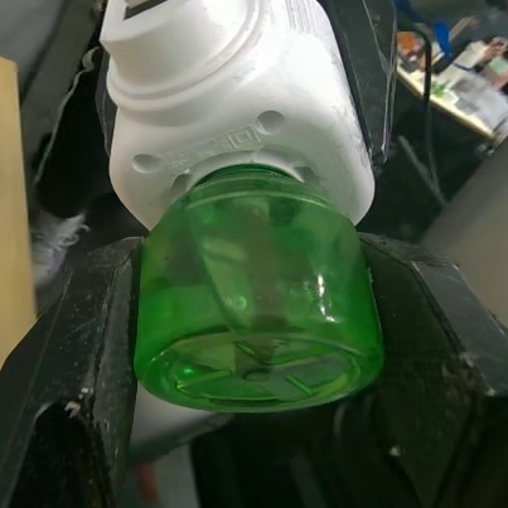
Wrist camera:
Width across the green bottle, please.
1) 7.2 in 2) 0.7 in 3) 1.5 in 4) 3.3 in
3) 1.5 in
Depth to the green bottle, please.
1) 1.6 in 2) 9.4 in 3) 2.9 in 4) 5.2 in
3) 2.9 in
